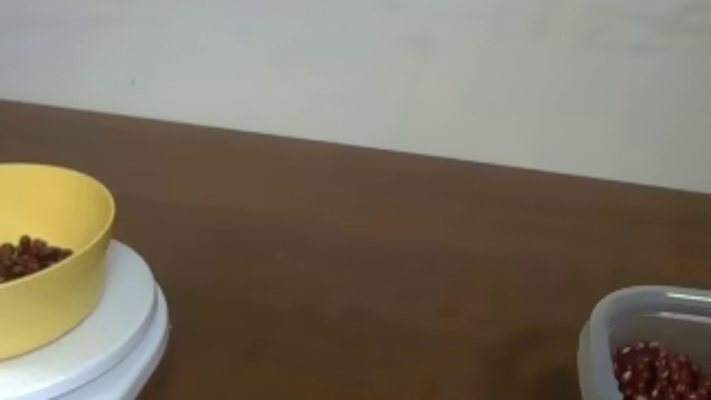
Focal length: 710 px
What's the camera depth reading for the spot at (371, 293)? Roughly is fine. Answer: approximately 0.44 m
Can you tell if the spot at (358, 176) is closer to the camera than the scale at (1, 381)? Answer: no
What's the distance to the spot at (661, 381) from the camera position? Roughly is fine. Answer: approximately 0.30 m
